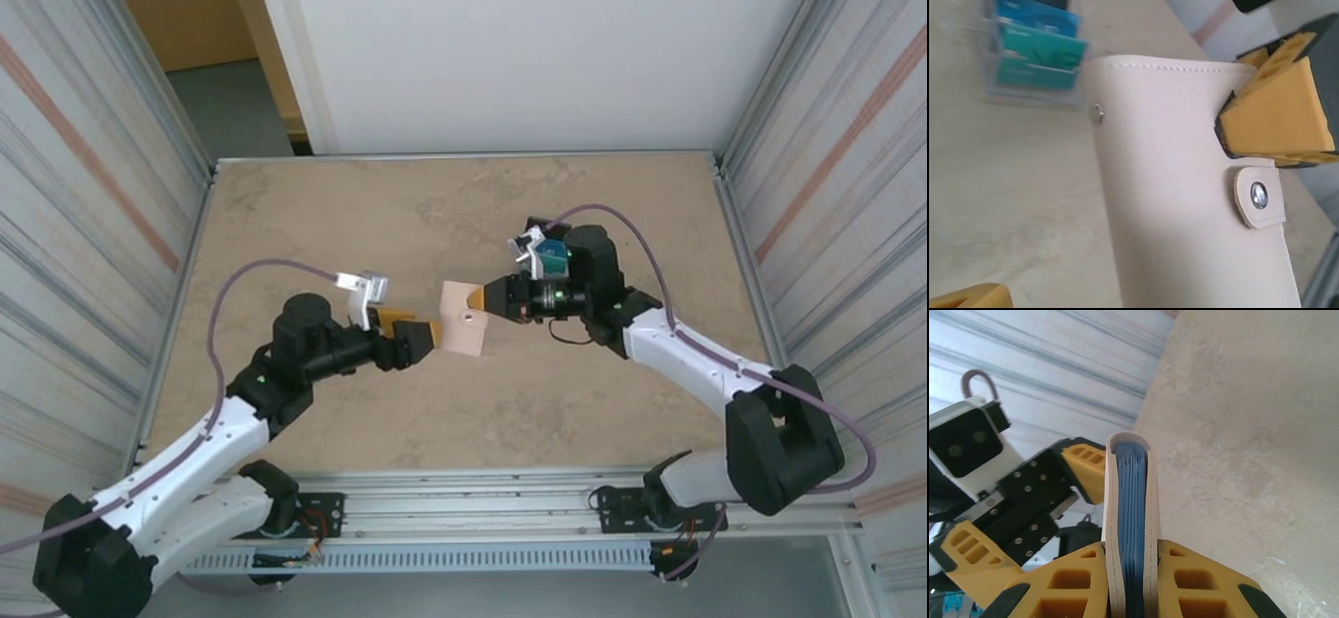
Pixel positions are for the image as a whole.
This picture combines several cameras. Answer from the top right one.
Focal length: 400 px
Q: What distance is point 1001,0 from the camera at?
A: Roughly 15 inches
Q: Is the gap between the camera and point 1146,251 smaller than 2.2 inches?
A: No
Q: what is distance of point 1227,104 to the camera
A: Roughly 6 inches
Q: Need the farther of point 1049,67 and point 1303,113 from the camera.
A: Point 1049,67
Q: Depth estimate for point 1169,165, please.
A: Roughly 5 inches
